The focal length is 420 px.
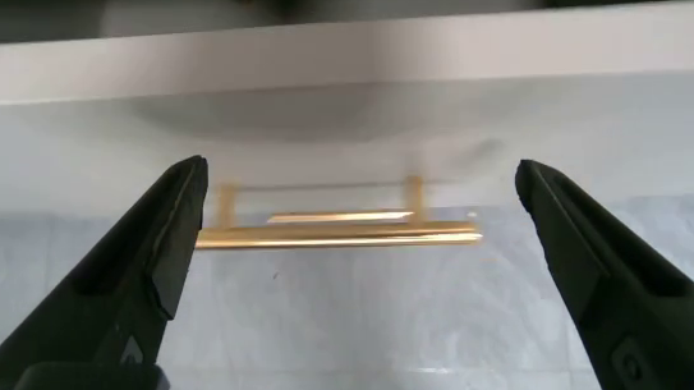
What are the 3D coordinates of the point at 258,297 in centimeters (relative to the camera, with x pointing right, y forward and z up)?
(-14.0, 66.4, -16.1)

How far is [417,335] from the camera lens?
0.641 metres

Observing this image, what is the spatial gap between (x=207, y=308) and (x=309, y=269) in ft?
0.577

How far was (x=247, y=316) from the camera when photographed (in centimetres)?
66.1

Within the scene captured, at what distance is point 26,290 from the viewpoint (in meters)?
0.694

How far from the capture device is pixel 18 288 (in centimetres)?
69.5

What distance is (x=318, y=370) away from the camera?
25.49 inches

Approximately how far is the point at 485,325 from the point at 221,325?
0.403 m

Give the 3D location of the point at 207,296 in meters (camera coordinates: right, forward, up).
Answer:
(-0.224, 0.670, -0.161)

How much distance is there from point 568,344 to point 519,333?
0.232 feet

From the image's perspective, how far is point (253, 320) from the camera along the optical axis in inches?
25.99

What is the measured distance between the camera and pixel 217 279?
2.206 ft

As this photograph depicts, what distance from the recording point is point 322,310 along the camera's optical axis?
0.654m

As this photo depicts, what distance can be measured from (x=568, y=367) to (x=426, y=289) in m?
0.230

